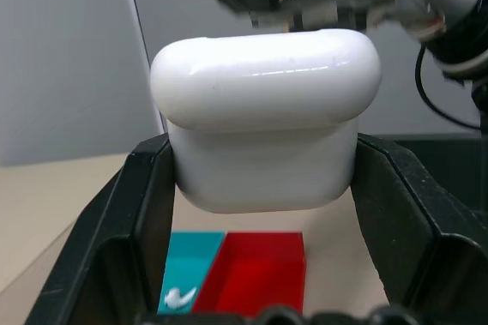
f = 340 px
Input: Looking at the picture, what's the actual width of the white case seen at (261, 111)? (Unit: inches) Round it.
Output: 2 in.
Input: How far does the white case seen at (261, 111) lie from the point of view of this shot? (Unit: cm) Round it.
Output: 7 cm.
